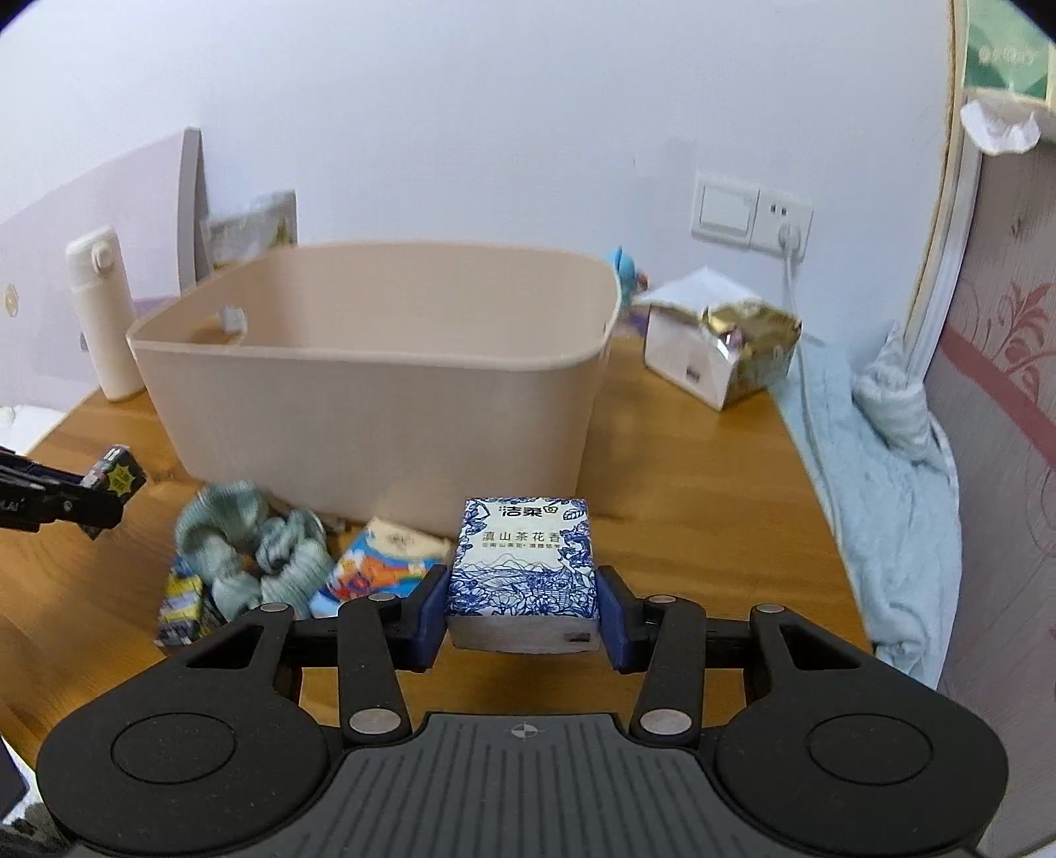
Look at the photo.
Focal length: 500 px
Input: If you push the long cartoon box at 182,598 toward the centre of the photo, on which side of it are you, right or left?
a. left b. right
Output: a
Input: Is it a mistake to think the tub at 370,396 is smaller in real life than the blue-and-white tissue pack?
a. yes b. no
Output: a
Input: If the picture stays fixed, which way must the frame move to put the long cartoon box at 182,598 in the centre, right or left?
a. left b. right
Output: a
